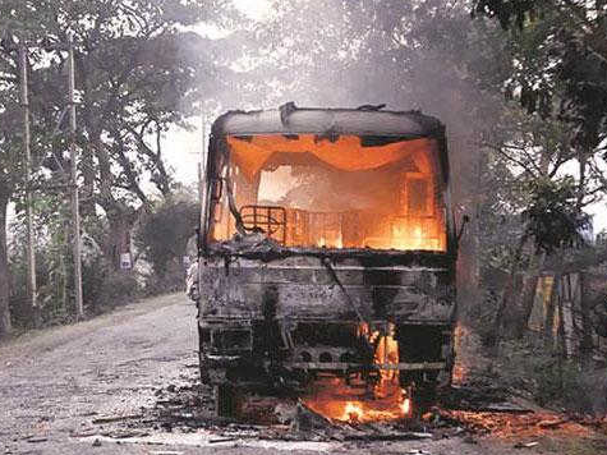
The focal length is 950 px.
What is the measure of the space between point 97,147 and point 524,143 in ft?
53.2

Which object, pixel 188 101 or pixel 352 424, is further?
pixel 188 101

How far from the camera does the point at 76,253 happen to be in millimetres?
24460

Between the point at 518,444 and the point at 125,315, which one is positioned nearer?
the point at 518,444

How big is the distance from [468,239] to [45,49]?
1236 centimetres

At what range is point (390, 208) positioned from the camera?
10118mm

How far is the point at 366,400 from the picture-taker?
9468 mm

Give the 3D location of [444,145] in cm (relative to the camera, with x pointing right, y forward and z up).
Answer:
(137, 925, 80)

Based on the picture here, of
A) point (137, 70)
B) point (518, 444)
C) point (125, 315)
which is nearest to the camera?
point (518, 444)

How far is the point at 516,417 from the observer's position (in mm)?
9026

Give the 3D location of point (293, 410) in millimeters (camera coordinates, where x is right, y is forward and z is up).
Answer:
(-93, 8617, -1666)

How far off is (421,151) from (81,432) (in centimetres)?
430

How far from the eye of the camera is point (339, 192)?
1024 centimetres

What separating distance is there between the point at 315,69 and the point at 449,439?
17.0 meters

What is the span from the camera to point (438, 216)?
9.28 meters

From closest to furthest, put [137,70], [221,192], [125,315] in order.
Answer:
1. [221,192]
2. [125,315]
3. [137,70]

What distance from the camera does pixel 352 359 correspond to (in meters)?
8.46

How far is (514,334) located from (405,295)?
372 inches

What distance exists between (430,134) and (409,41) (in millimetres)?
12769

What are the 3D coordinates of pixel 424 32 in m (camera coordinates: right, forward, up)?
(2.69, 21.07, 4.32)

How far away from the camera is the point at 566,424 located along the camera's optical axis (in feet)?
27.6

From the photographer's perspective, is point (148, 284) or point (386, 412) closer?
point (386, 412)

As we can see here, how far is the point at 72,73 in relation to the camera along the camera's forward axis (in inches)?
959
